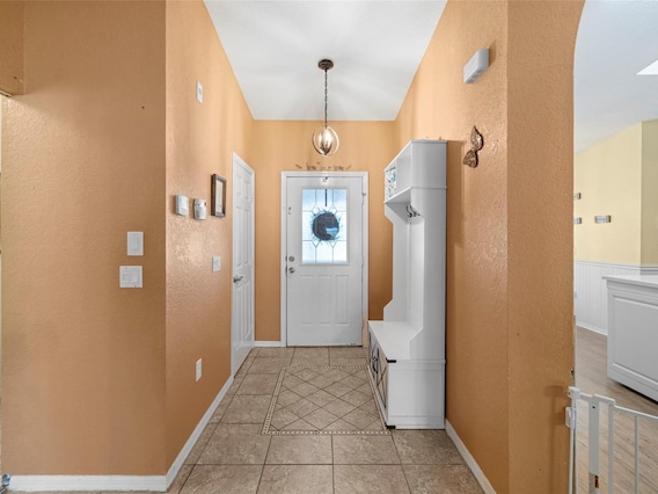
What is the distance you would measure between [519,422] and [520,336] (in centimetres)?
38

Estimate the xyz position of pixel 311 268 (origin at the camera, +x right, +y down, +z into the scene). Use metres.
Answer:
(-0.22, 0.26, 3.87)

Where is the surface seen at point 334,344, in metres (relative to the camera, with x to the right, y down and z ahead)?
(0.06, 1.20, 3.84)

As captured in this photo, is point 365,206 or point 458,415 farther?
point 365,206

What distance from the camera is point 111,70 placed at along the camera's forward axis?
161 cm

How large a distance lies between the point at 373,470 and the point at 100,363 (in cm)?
158

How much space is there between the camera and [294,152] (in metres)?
3.87

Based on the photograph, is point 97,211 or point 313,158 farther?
point 313,158

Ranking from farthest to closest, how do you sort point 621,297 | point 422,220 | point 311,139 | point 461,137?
point 311,139 → point 621,297 → point 422,220 → point 461,137

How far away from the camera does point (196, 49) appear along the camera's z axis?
202 cm

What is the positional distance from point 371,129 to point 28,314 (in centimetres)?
358

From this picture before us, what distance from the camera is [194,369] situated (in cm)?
198

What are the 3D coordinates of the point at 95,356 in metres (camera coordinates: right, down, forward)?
(-1.21, 0.56, 1.62)

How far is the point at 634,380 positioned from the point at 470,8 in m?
3.20

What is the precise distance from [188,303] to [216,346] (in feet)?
2.18

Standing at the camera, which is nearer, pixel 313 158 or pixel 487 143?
pixel 487 143

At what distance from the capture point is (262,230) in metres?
3.88

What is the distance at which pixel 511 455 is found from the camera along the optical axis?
1.40 meters

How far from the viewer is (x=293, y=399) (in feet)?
8.34

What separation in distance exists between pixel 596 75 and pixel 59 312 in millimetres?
4451

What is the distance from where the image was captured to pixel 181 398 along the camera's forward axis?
1.80 meters

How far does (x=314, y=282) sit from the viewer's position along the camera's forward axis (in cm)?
387

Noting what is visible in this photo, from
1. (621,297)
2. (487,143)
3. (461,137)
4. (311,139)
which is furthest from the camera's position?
(311,139)
